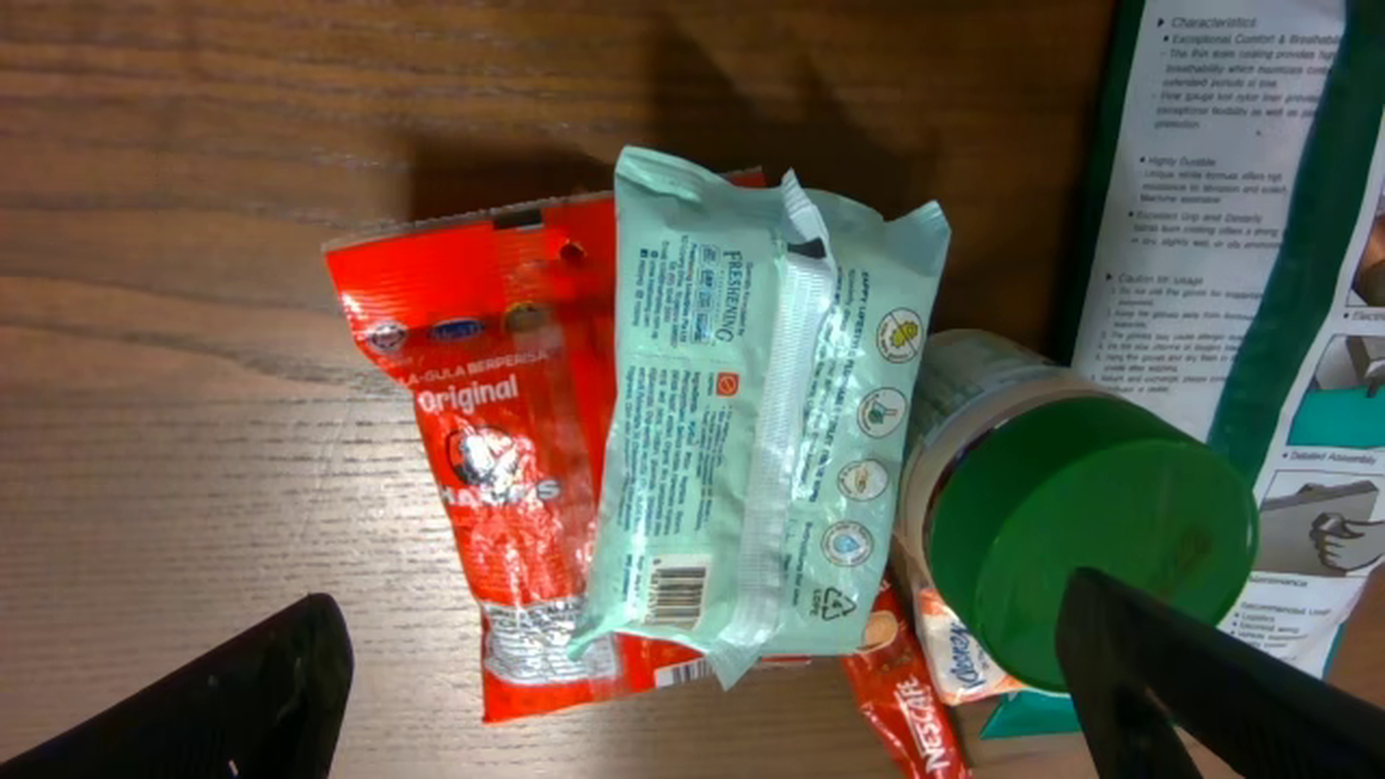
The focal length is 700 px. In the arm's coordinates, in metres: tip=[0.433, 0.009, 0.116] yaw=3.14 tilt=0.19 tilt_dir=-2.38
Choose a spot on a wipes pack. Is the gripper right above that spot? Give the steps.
Wipes pack: pixel (775, 288)
Spot straight below the gripper: (644, 441)
Error right in the picture ≈ 0.031 m
Error up in the picture ≈ 0.035 m
Picture right, in the arm's axes = (cos(yaw), sin(yaw)) = (cos(3.14), sin(3.14)) = (-1.000, 0.002)
Picture up, in the arm's axes = (-sin(yaw), cos(yaw)) = (-0.002, -1.000)
Move = error right · picture right + error up · picture up = 0.031 · (-1.000, 0.002) + 0.035 · (-0.002, -1.000) = (-0.031, -0.035) m
New position = tip + move = (0.433, 0.009) + (-0.031, -0.035) = (0.402, -0.026) m
Distance to move = √((-0.031)² + (-0.035)²) = 0.047 m
Lined up (within 0.02 m)? 0.047 ≥ 0.02, so no
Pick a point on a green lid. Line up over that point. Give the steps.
Green lid: pixel (1085, 487)
Spot straight below the gripper: (644, 441)
Error right in the picture ≈ 0.089 m
Error up in the picture ≈ -0.001 m
Picture right, in the arm's axes = (cos(yaw), sin(yaw)) = (cos(3.14), sin(3.14)) = (-1.000, 0.002)
Picture up, in the arm's axes = (-sin(yaw), cos(yaw)) = (-0.002, -1.000)
Move = error right · picture right + error up · picture up = 0.089 · (-1.000, 0.002) + (-0.001) · (-0.002, -1.000) = (-0.089, 0.001) m
New position = tip + move = (0.433, 0.009) + (-0.089, 0.001) = (0.344, 0.010) m
Distance to move = √((-0.089)² + 0.001²) = 0.089 m
Already lined up (within 0.02 m)? 0.089 ≥ 0.02, so no
